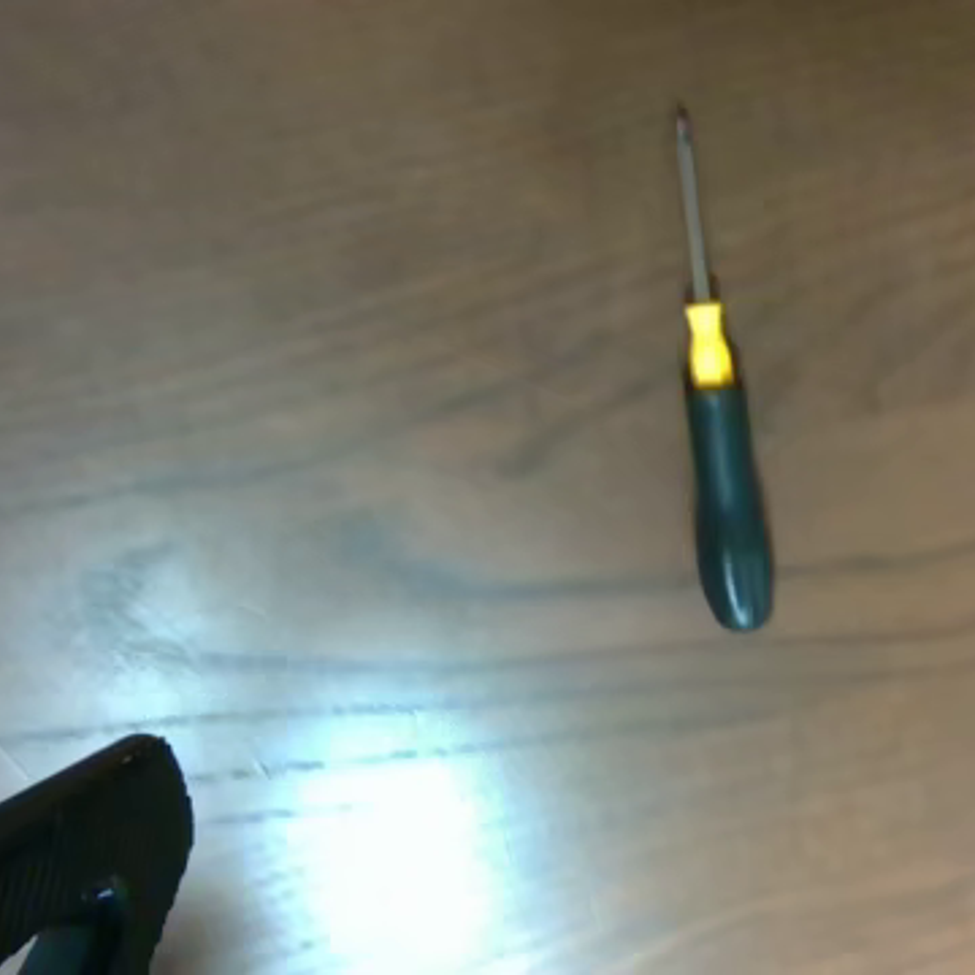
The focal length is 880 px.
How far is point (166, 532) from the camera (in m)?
0.251
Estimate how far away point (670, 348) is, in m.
0.260
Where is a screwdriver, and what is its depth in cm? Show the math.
Pixel: (732, 537)
Endpoints: (691, 133), (741, 628)
Size in the image = √((741 − 691)² + (628 − 133)²) = 498 px
Real size ≈ 14.5 cm
Depth = focal length × real size / size in the image = 880 × 14.5 / 498 = 25.6 cm
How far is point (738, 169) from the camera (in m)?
0.251
